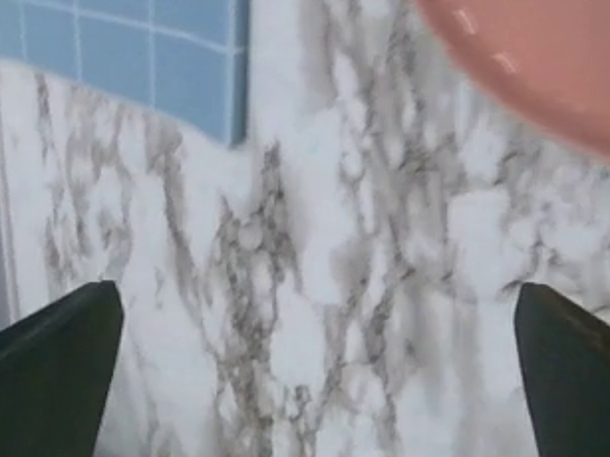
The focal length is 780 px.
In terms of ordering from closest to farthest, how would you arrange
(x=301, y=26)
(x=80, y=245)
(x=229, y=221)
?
(x=301, y=26), (x=229, y=221), (x=80, y=245)

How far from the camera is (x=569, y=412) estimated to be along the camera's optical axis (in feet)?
0.38

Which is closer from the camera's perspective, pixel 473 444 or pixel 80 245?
pixel 473 444

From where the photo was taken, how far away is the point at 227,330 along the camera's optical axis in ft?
1.42

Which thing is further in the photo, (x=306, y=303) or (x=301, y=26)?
(x=306, y=303)

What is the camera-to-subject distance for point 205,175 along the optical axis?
1.361 feet

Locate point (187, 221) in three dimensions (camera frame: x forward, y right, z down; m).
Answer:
(0.439, -0.065, -0.004)

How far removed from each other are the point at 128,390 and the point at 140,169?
0.17 meters

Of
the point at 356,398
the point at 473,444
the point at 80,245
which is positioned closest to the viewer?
the point at 473,444

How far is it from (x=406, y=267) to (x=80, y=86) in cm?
27.6

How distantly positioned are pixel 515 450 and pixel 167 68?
259 millimetres

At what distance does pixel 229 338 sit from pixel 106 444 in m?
0.22

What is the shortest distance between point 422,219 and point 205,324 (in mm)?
183

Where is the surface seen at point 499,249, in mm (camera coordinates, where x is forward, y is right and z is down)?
(283, 72, 8)

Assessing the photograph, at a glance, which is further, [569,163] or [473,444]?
[473,444]

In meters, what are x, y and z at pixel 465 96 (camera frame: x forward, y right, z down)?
(0.279, 0.059, -0.048)

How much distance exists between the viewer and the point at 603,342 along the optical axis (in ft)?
0.35

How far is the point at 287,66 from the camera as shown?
0.35m

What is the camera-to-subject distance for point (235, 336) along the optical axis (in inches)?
16.92

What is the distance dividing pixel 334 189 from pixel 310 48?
0.204ft

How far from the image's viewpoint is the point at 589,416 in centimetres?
10.6

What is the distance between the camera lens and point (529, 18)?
22.9cm

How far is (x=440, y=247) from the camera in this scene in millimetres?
305
